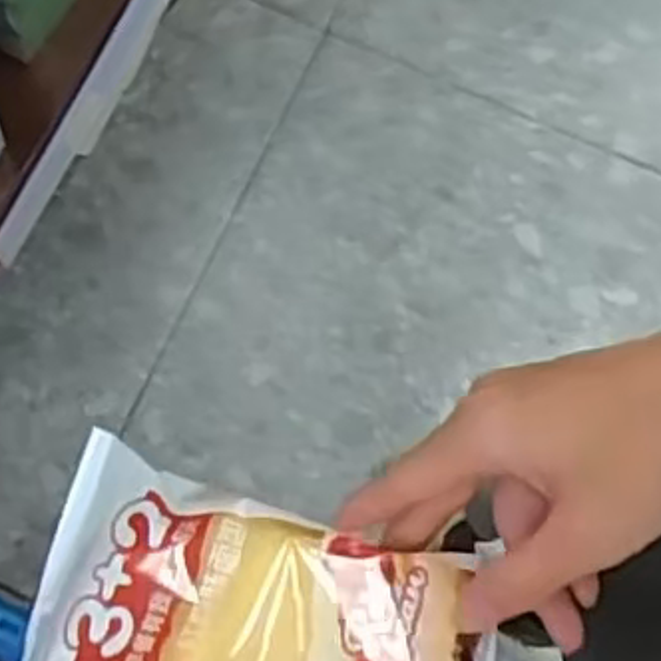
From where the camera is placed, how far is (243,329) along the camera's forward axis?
52.79 inches

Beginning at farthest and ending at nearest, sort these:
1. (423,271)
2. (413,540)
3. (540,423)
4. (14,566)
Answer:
1. (423,271)
2. (14,566)
3. (413,540)
4. (540,423)

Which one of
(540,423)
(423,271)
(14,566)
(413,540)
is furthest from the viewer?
(423,271)

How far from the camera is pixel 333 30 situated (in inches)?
57.27

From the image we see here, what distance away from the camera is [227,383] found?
1.32 m

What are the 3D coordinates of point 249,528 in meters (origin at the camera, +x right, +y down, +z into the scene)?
(-0.030, 0.074, 0.438)

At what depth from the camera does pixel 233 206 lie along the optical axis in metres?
1.37

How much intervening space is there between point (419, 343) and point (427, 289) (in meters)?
0.07

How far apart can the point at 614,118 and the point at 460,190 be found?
0.731 feet

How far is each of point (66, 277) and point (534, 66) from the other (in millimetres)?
649

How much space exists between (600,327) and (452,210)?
0.728 feet

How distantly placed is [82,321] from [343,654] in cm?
96.2

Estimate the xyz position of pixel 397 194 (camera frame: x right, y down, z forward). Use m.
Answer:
(0.081, -0.166, 1.412)

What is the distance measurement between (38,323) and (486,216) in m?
0.55

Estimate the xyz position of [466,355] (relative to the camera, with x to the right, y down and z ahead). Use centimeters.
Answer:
(15.5, 2.8, 134.3)

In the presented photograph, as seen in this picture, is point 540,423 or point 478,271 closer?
point 540,423

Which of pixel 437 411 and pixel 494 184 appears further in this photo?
pixel 494 184

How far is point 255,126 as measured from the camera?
1.41 metres

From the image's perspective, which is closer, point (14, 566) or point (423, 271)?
point (14, 566)

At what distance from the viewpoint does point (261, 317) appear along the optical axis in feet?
4.42

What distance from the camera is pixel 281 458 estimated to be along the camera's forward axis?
1290mm

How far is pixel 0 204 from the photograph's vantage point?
46.76 inches

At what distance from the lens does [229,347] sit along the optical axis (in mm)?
1333
